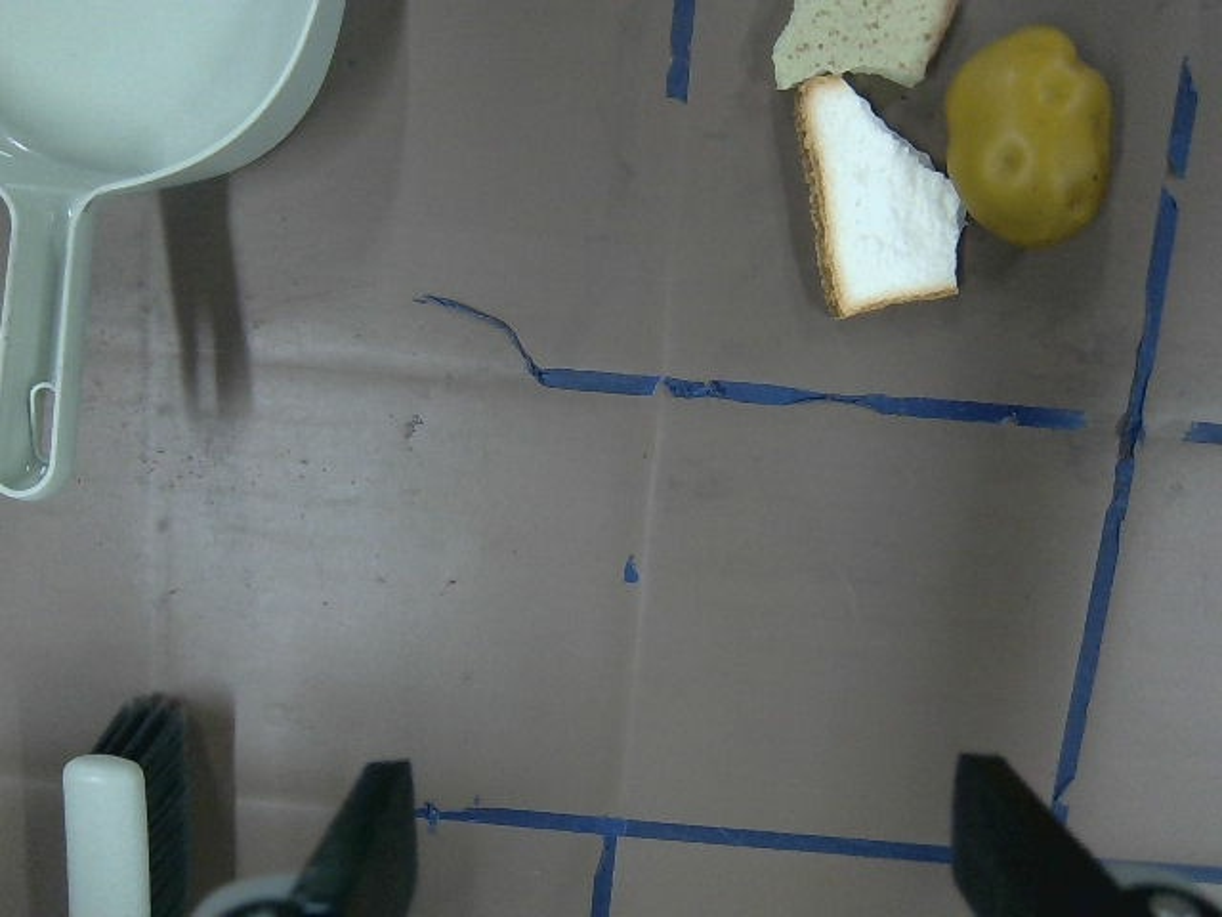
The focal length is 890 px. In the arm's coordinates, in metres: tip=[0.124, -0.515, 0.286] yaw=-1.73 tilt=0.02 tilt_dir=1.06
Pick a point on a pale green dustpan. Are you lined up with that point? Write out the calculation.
Pale green dustpan: at (125, 94)
Where the gripper would land: (650, 512)
Gap right in the image ~ -0.247 m
Gap up in the image ~ 0.208 m
Image right, in the arm's axes = (cos(yaw), sin(yaw)) = (cos(-1.73), sin(-1.73)) = (-0.159, -0.987)
Image up, in the arm's axes = (-sin(yaw), cos(yaw)) = (0.987, -0.159)
Move = gap right * image right + gap up * image up = -0.247 * (-0.159, -0.987) + 0.208 * (0.987, -0.159) = (0.245, 0.211) m
Target = tip + move = (0.124, -0.515) + (0.245, 0.211) = (0.369, -0.304) m
Length of the move = sqrt(0.245**2 + 0.211**2) = 0.323 m
Lined up (within 0.02 m)? 0.323 >= 0.02, so no
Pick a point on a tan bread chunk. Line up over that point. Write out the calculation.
Tan bread chunk: at (888, 39)
Where the gripper would land: (650, 512)
Gap right in the image ~ 0.111 m
Gap up in the image ~ 0.218 m
Image right, in the arm's axes = (cos(yaw), sin(yaw)) = (cos(-1.73), sin(-1.73)) = (-0.159, -0.987)
Image up, in the arm's axes = (-sin(yaw), cos(yaw)) = (0.987, -0.159)
Move = gap right * image right + gap up * image up = 0.111 * (-0.159, -0.987) + 0.218 * (0.987, -0.159) = (0.198, -0.144) m
Target = tip + move = (0.124, -0.515) + (0.198, -0.144) = (0.322, -0.659) m
Length of the move = sqrt(0.198**2 + (-0.144)**2) = 0.245 m
Lined up before moving (within 0.02 m)? 0.245 >= 0.02, so no
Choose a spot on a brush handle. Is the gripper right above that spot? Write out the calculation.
Brush handle: at (104, 788)
Where the gripper would land: (650, 512)
Gap right in the image ~ -0.262 m
Gap up in the image ~ -0.119 m
Image right, in the arm's axes = (cos(yaw), sin(yaw)) = (cos(-1.73), sin(-1.73)) = (-0.159, -0.987)
Image up, in the arm's axes = (-sin(yaw), cos(yaw)) = (0.987, -0.159)
Move = gap right * image right + gap up * image up = -0.262 * (-0.159, -0.987) + (-0.119) * (0.987, -0.159) = (-0.076, 0.278) m
Target = tip + move = (0.124, -0.515) + (-0.076, 0.278) = (0.048, -0.237) m
Length of the move = sqrt((-0.076)**2 + 0.278**2) = 0.288 m
Lined up (within 0.02 m)? 0.288 >= 0.02, so no
